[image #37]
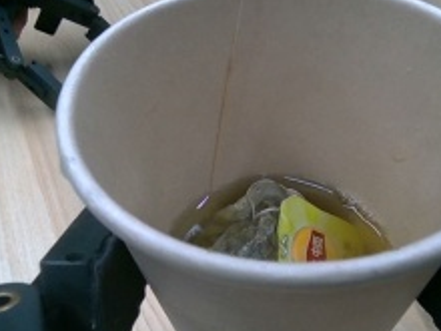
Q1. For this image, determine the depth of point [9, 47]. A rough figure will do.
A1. 319 millimetres

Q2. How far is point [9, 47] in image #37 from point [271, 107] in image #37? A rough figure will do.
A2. 271 millimetres

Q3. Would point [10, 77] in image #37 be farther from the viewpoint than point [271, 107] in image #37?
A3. Yes

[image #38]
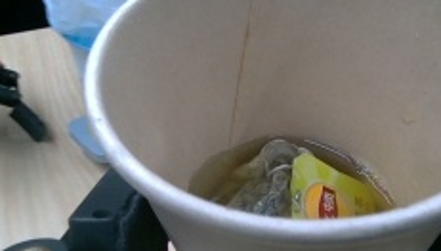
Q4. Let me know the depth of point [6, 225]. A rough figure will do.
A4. 363 millimetres

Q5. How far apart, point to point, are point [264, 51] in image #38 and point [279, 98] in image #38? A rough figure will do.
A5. 21 millimetres

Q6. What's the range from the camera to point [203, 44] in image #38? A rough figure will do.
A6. 97 millimetres

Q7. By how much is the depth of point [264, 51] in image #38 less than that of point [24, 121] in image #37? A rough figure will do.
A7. 229 millimetres

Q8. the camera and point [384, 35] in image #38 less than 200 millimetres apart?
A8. Yes

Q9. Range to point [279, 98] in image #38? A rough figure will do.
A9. 127 millimetres

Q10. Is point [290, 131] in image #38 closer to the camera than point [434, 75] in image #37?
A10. No

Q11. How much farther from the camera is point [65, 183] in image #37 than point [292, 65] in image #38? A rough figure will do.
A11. 170 millimetres

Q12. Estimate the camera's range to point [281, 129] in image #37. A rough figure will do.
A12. 123 millimetres

